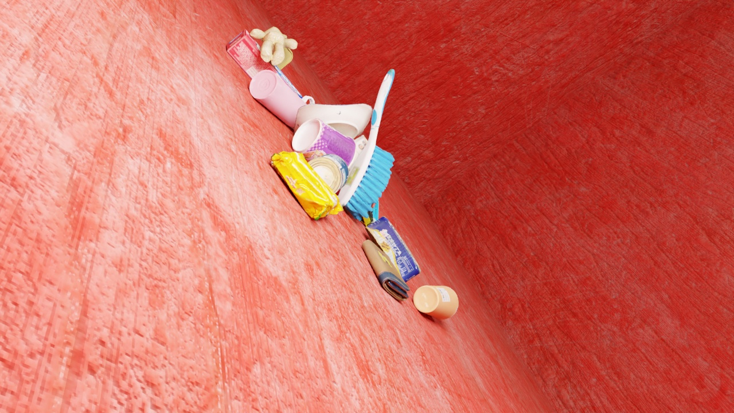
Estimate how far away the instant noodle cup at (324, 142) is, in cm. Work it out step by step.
Edges: (294, 132), (355, 150)
True size ≈ 13.2 cm
Size in the image = sqrt((355 - 294)^2 + (150 - 132)^2) = 64 px
Focal length ≈ 530 px
Depth = focal length * true size / size in the image = 530 * 13.2 / 64 = 109.3 cm
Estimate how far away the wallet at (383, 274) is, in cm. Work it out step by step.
Edges: (364, 241), (405, 300)
True size ≈ 14.1 cm
Size in the image = sqrt((405 - 364)^2 + (300 - 241)^2) = 72 px
Depth = focal length * true size / size in the image = 530 * 14.1 / 72 = 103.8 cm
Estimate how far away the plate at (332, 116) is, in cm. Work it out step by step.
Edges: (297, 111), (369, 123)
True size ≈ 16.0 cm
Size in the image = sqrt((369 - 297)^2 + (123 - 111)^2) = 73 px
Depth = focal length * true size / size in the image = 530 * 16.0 / 73 = 116.2 cm
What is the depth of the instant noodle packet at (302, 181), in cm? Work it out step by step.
Edges: (282, 151), (329, 214)
True size ≈ 13.0 cm
Size in the image = sqrt((329 - 282)^2 + (214 - 151)^2) = 79 px
Depth = focal length * true size / size in the image = 530 * 13.0 / 79 = 87.2 cm
